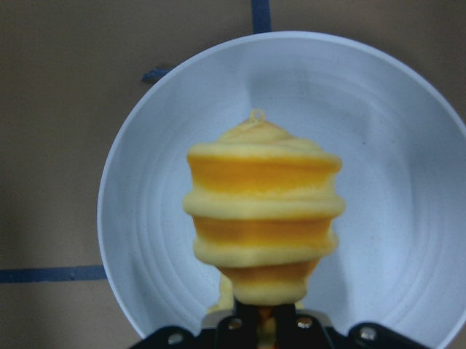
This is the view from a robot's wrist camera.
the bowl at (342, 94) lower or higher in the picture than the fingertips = higher
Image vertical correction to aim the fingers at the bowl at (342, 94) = up
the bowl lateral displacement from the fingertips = right: 0.04 m
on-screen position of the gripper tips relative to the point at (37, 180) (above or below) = below
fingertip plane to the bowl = 0.03 m
